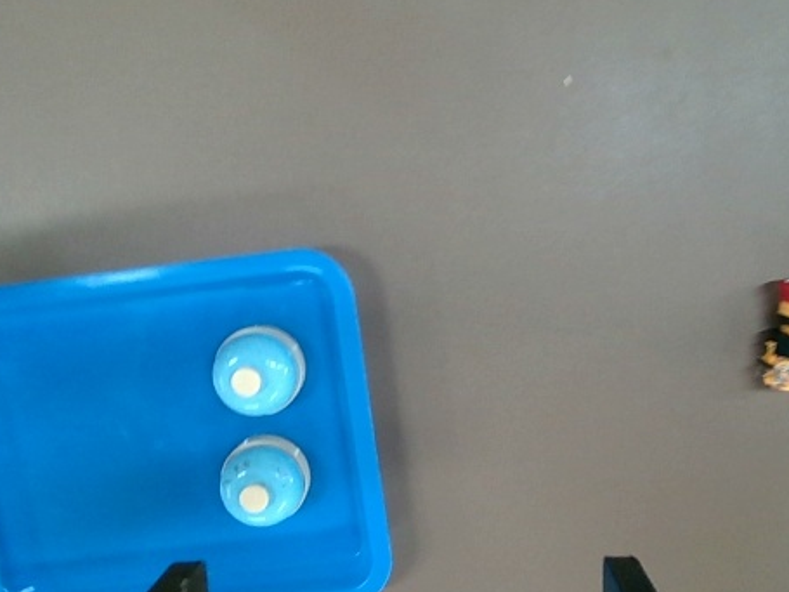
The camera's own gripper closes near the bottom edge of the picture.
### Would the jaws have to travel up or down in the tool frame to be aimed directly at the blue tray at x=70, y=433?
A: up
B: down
B

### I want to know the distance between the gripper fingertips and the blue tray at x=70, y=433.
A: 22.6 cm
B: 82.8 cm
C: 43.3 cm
C

